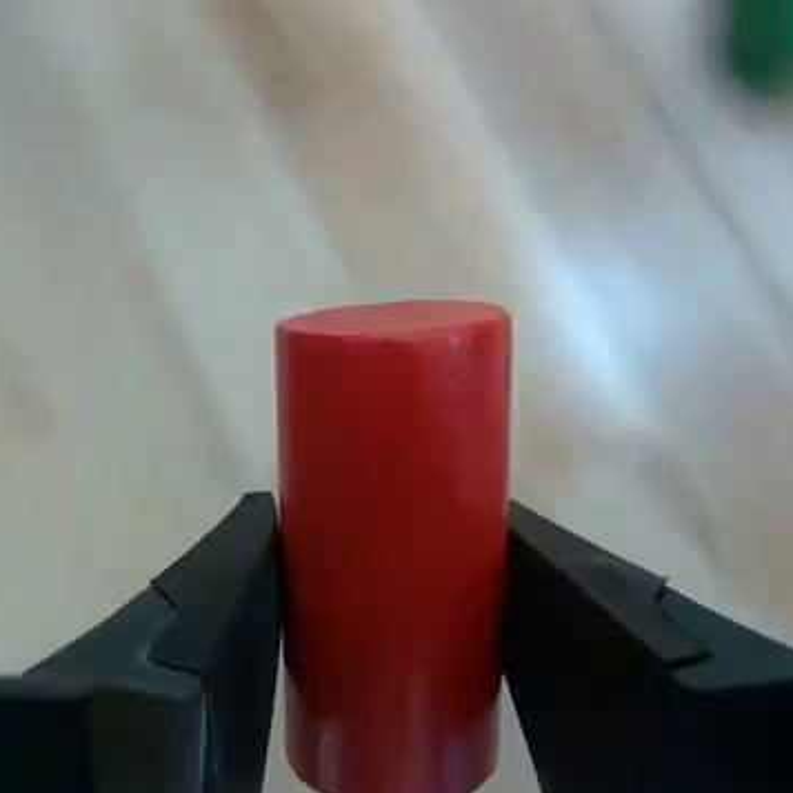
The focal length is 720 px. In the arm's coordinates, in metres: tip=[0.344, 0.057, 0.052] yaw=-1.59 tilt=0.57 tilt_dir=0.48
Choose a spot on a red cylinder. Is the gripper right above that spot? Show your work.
Red cylinder: at (389, 554)
Going straight down, the gripper lands at: (387, 526)
Offset right in the image ≈ 0.006 m
Offset up in the image ≈ -0.002 m
Image right, in the arm's axes = (cos(yaw), sin(yaw)) = (cos(-1.59), sin(-1.59)) = (-0.019, -1.000)
Image up, in the arm's axes = (-sin(yaw), cos(yaw)) = (1.000, -0.019)
Move = offset right * image right + offset up * image up = 0.006 * (-0.019, -1.000) + (-0.002) * (1.000, -0.019) = (-0.002, -0.006) m
New position = tip + move = (0.344, 0.057) + (-0.002, -0.006) = (0.342, 0.051) m
Distance to move = sqrt((-0.002)^2 + (-0.006)^2) = 0.006 m
Lined up (within 0.02 m)? 0.006 < 0.02, so yes
